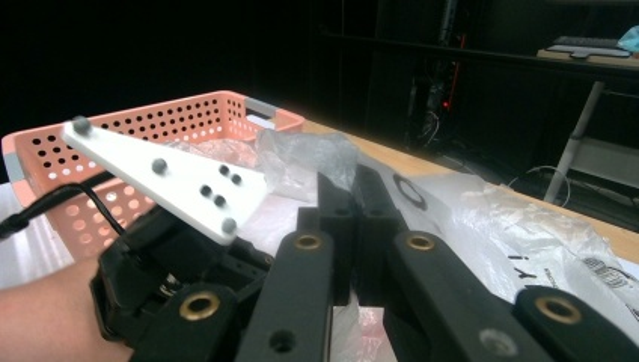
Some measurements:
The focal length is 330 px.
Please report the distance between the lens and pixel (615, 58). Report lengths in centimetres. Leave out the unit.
88.5
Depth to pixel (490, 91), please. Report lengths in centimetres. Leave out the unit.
165.2
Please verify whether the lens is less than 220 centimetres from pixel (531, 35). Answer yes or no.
yes
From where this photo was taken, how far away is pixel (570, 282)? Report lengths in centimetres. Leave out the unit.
26.3
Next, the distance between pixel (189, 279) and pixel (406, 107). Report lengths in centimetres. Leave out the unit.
166.9
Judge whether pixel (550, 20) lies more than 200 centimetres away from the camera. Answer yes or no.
no
